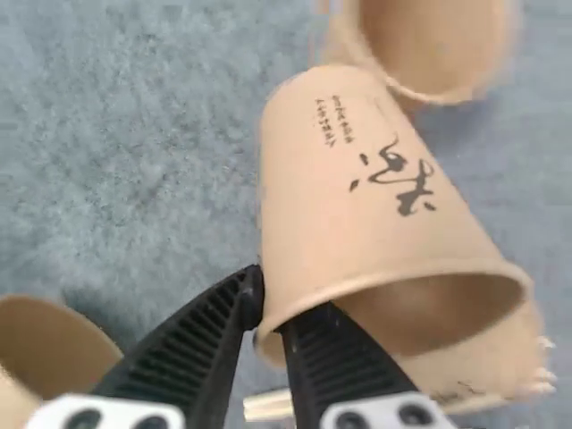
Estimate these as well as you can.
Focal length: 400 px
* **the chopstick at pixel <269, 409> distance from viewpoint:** 217 mm.
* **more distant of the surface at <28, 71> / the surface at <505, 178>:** The surface at <505, 178>.
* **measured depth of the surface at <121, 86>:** 216 mm.
